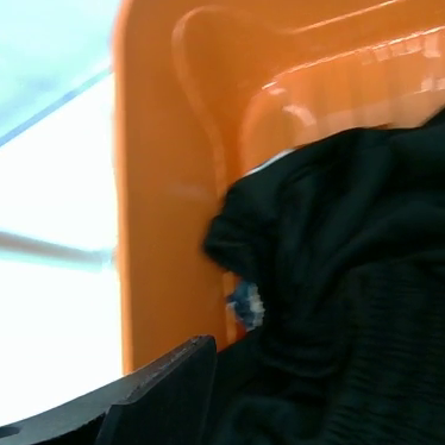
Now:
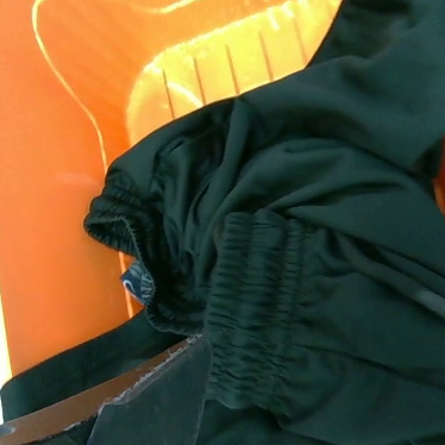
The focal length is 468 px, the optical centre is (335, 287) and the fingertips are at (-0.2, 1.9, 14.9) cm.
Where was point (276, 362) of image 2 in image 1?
[415, 436]
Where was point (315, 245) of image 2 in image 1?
out of view
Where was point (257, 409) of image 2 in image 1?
out of view
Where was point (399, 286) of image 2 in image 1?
out of view
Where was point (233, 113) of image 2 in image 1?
[368, 149]
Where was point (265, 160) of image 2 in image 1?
[408, 208]
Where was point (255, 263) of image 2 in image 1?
[401, 327]
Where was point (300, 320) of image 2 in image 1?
out of view
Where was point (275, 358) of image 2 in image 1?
[414, 432]
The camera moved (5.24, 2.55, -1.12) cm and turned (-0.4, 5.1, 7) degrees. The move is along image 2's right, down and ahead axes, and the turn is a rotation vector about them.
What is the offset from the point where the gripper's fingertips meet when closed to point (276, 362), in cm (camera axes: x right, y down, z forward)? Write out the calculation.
Match in image 1: (415, 436)
Lens distortion: small
With the camera's turn undone = (415, 436) rotated by (0.4, -5.1, -7) degrees = (390, 422)
Parallax in x = 390 - 276 = 114 px
Pixels from centre = 390 - 335 = 55 px
Depth = (focal length * move right - pixels from centre * move ahead) / parallax = (468 * 5.24 - 55 * (-1.12)) / 114 = (2452.32 - (-61.6)) / 114 = 2513.92 / 114 = 22.1 cm
Right of the camera = (x - centre x) * depth / focal length = (276 - 335) * 22.1 / 468 = -2.8 cm
Down from the camera = (y - centre y) * depth / focal length = (362 - 287) * 22.1 / 468 = 3.5 cm
From the fingertips = (right, down, depth) - fingertips = (-2.8, 3.5, 22.1) - (-0.2, 1.9, 14.9) = (-2.6, 1.6, 7.2) cm
Between the fingers? no
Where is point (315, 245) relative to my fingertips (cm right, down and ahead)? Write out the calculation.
Match in image 1: out of view, so can't triangulate
Estimated depth ≈ 23.0 cm
Right of the camera = (x - centre x) * depth / focal length = (315 - 335) * 23.0 / 468 = -1.0 cm
Down from the camera = (y - centre y) * depth / focal length = (245 - 287) * 23.0 / 468 = -2.1 cm
From the fingertips = (right, down, depth) - fingertips = (-1.0, -2.1, 23.0) - (-0.2, 1.9, 14.9) = (-0.8, -4.0, 8.1) cm
Between the fingers? no
